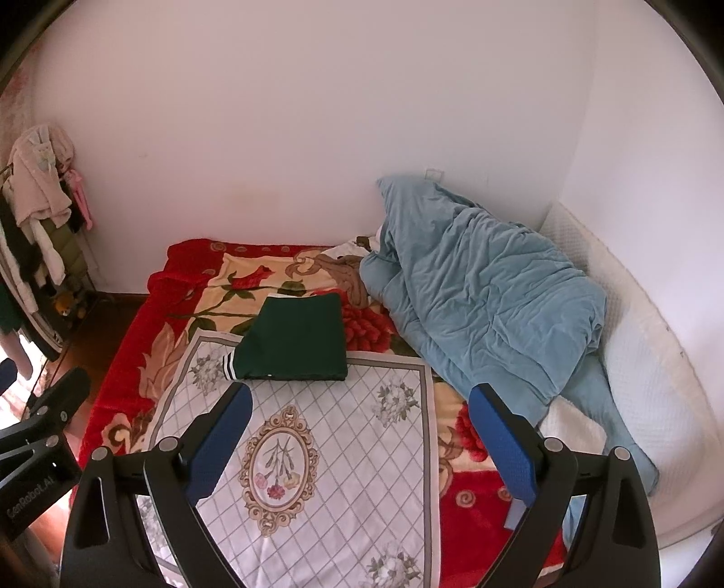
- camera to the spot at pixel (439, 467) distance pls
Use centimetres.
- Its depth is about 81.0 cm.
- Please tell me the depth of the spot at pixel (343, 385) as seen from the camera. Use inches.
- Roughly 40.6 in.
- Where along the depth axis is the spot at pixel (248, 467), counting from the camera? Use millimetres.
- Somewhere near 768 mm.
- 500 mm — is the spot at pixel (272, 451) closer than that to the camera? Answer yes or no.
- No.
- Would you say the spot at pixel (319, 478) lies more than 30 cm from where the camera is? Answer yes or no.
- Yes.
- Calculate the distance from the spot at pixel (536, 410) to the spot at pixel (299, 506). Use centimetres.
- Just about 90.2 cm.
